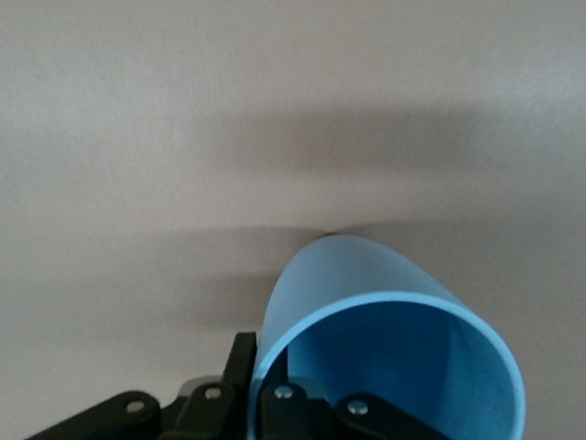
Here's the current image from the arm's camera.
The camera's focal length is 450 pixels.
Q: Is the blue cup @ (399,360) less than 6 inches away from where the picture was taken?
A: no
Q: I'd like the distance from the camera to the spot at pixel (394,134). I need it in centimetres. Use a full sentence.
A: The spot at pixel (394,134) sits 21.7 centimetres from the camera.
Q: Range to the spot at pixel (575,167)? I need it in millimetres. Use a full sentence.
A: The camera sees the spot at pixel (575,167) at a depth of 225 millimetres.
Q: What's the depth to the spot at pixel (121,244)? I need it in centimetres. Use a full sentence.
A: Relative to the camera, the spot at pixel (121,244) sits at a depth of 22.3 centimetres.
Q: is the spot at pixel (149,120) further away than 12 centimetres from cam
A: yes
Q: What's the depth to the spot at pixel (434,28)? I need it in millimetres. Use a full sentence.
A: The spot at pixel (434,28) is at a depth of 207 millimetres.
